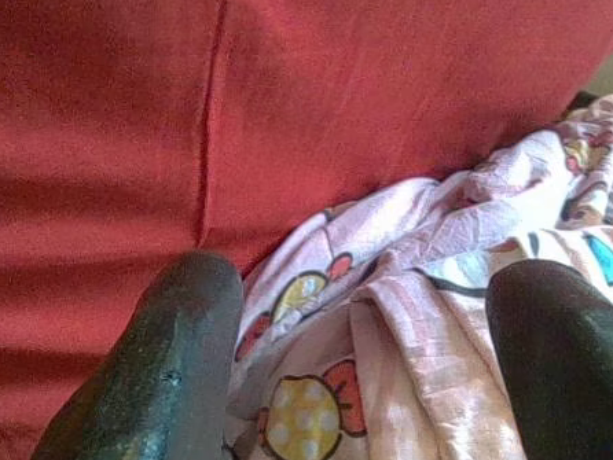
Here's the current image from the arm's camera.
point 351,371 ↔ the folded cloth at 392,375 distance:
0.032 m
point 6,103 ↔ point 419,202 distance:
0.414 m
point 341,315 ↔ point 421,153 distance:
0.182 m
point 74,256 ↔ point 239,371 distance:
0.201 m
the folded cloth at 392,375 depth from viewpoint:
0.384 m
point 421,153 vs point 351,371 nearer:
point 351,371
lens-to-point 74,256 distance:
0.258 m
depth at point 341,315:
0.439 m
